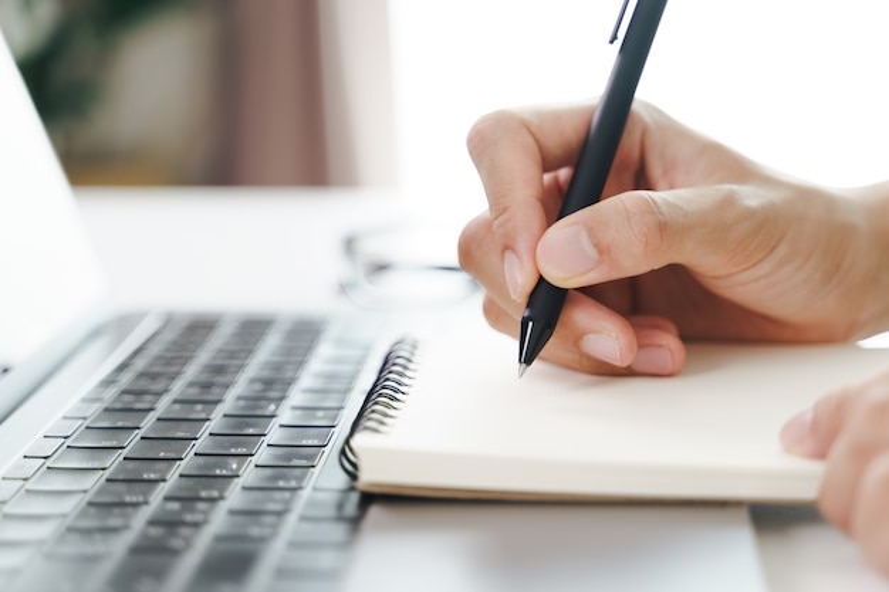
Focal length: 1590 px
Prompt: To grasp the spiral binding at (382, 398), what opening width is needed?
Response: 0.011 meters

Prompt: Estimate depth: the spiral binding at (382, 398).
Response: 0.507 meters

